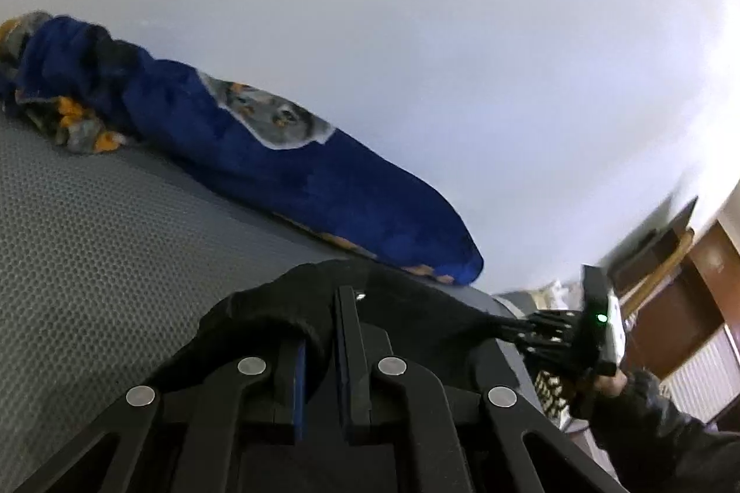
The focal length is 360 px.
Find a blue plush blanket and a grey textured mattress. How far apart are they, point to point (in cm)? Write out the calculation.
Blue plush blanket: at (94, 91), depth ≈ 24.2 cm
Grey textured mattress: at (23, 279), depth ≈ 16.5 cm
Difference across the image ≈ 13.7 cm
Depth difference = 24.2 − 16.5 = 7.7 cm
Total distance = √(difference across the image² + depth difference²) = √(13.7² + 7.7²) = 15.7 cm
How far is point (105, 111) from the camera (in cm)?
25.6
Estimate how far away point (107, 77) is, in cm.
24.3
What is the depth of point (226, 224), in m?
0.342
